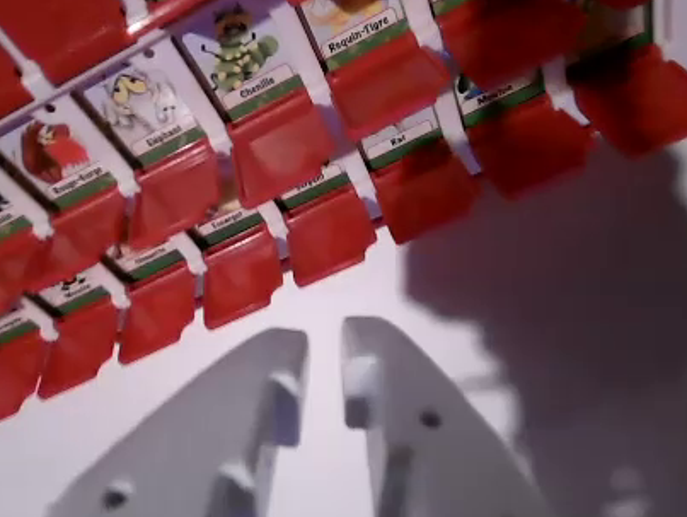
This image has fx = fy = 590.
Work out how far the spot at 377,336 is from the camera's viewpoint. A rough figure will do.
9 centimeters
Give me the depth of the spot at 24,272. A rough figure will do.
16 centimeters
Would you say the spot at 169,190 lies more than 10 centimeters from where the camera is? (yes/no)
Yes
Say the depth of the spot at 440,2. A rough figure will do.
16 centimeters
